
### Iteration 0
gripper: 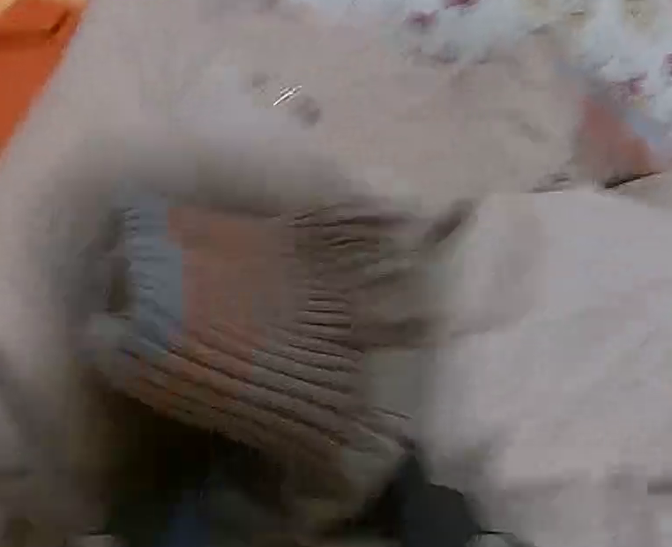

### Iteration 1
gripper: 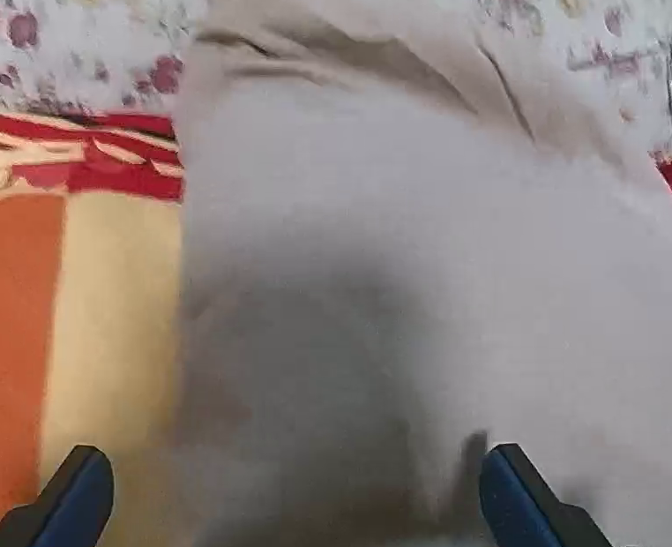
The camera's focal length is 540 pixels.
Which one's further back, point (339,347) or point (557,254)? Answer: Point (557,254) sits farther back.
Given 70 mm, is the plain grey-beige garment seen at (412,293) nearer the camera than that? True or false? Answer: false
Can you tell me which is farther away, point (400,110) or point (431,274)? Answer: My answer is point (400,110).
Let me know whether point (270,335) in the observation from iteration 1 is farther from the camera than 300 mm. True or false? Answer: false
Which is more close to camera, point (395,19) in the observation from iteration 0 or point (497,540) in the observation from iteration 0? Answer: Going with point (497,540) in the observation from iteration 0.
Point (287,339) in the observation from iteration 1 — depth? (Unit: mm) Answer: That's 139 mm.
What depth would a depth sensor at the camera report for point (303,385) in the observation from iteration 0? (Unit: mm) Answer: Approximately 102 mm.
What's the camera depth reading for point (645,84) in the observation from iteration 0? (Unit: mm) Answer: It's about 280 mm away.
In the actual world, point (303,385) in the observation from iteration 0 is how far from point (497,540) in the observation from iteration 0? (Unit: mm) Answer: Approximately 46 mm.
